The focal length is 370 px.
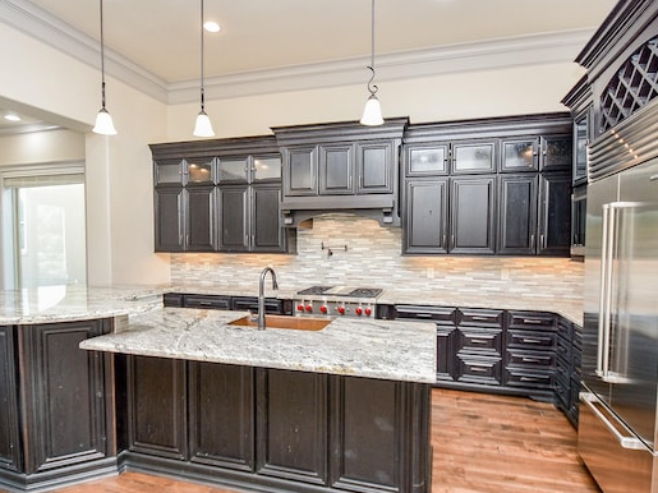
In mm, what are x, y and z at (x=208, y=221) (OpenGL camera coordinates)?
(-1454, 297, -4551)

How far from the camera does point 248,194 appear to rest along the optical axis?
4.41 meters

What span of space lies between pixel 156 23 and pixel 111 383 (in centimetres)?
314

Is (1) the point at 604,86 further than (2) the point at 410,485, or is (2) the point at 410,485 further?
(1) the point at 604,86

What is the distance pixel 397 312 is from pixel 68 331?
2688mm

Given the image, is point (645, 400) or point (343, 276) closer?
point (645, 400)

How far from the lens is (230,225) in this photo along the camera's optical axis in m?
4.48

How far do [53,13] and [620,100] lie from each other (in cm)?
435

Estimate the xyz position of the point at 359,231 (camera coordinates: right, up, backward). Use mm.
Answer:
(357, 167, -4375)

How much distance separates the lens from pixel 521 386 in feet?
11.3

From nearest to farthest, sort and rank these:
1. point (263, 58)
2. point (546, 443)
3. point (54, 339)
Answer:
point (54, 339) < point (546, 443) < point (263, 58)

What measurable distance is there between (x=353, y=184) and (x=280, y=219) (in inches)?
37.1

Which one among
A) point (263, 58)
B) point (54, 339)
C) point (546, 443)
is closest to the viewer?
point (54, 339)

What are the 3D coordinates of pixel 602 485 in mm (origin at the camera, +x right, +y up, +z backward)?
(1519, -1332, -2042)

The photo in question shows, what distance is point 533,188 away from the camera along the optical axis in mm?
3572

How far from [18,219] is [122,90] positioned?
103 inches

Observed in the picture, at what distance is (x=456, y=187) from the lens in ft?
12.4

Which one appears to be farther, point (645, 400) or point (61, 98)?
point (61, 98)

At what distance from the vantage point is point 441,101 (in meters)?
4.07

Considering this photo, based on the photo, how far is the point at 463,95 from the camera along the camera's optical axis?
401cm

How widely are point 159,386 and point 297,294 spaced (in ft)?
6.02

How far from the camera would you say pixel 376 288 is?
13.9 feet

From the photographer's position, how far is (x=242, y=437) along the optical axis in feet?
7.10
